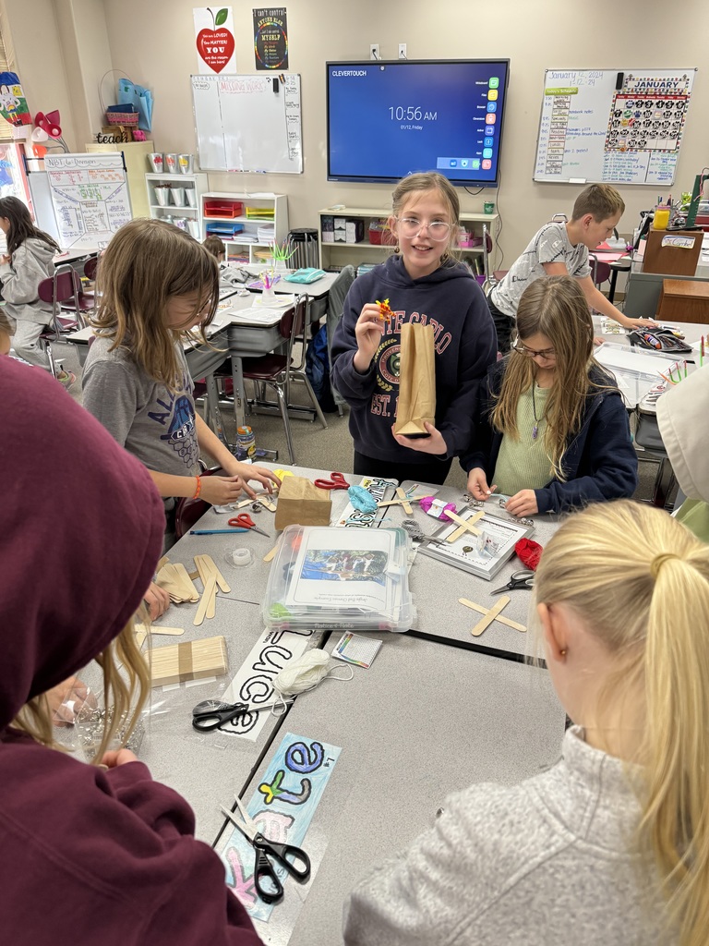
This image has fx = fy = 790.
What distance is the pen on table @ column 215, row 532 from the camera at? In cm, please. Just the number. 188.1
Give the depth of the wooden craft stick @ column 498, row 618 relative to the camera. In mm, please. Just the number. 1620
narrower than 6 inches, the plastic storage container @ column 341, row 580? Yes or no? No.
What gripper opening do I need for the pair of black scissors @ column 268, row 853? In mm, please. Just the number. 70
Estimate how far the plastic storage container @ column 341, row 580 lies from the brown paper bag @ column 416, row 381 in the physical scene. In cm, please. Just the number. 60.9
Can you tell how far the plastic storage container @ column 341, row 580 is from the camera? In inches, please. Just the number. 64.8
